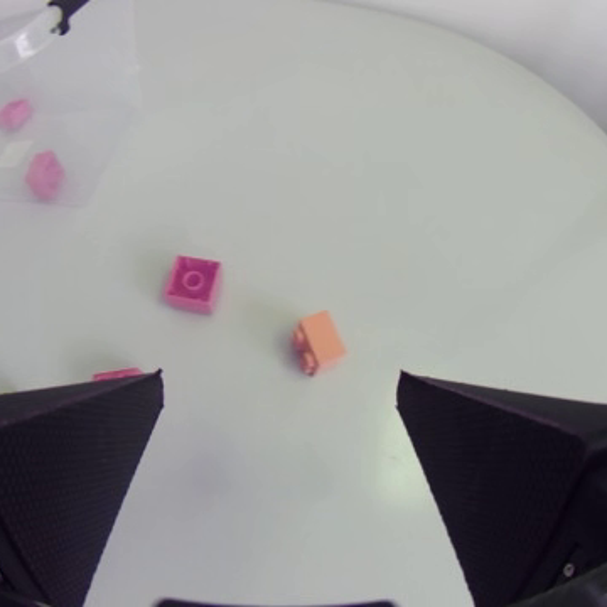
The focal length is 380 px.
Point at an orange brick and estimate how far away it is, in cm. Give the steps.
Pixel: (317, 343)
Edges: (302, 317), (327, 367)
Size in pixels = sqrt((327 - 302)**2 + (367 - 317)**2) = 56 px
Physical size ~ 3.3 cm
Depth = focal length * physical size / size in pixels = 380 * 3.3 / 56 = 22.4 cm
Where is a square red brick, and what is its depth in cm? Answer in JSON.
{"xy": [194, 280], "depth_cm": 25.5}
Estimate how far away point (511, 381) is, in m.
0.250
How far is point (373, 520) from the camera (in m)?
0.207
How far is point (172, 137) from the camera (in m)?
0.337
